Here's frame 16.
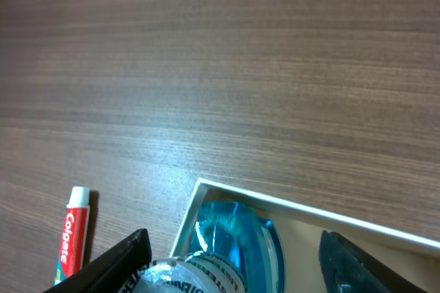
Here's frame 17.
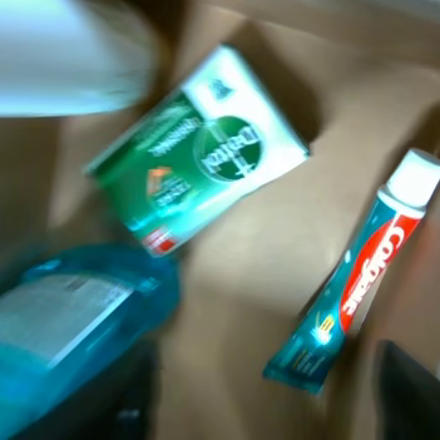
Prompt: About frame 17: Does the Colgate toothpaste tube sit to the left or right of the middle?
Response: Right

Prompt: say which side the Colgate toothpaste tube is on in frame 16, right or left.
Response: Left

